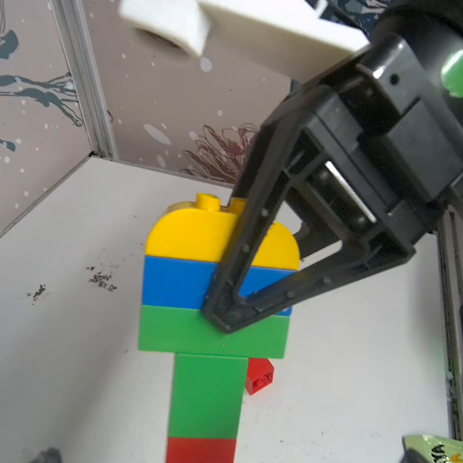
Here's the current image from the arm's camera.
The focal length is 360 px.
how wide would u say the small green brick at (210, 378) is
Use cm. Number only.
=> 3.1
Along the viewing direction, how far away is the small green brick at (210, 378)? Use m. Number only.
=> 0.155
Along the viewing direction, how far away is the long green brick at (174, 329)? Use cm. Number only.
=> 14.6
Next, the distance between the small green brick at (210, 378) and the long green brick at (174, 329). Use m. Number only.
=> 0.027
